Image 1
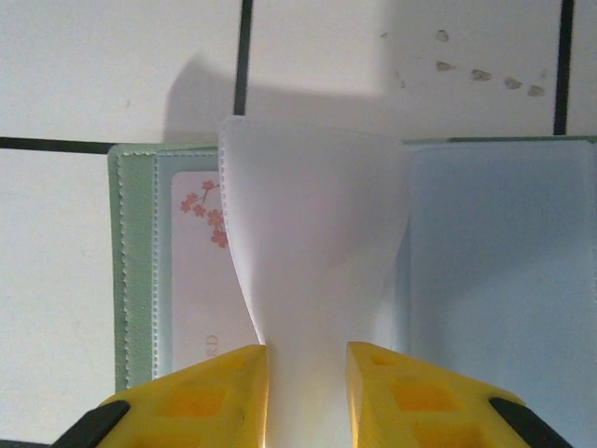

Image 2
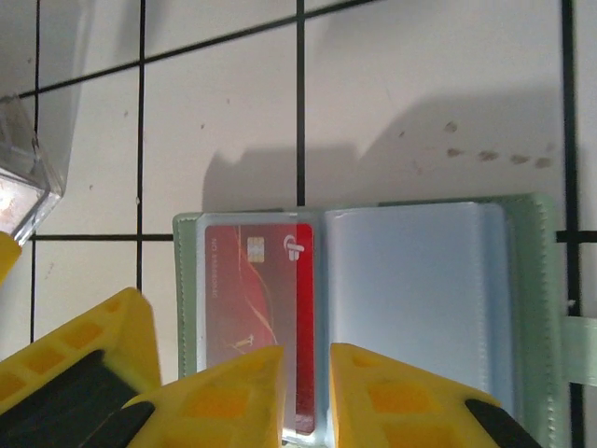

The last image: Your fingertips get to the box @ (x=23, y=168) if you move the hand 175 mm left, 3 mm up and 153 mm forward.
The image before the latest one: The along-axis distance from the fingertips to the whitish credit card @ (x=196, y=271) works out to 26 mm.
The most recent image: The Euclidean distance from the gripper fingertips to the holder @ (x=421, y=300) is 67 mm.
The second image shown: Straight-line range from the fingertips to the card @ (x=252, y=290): 72 mm.
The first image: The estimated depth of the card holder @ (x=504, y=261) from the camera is 109 mm.
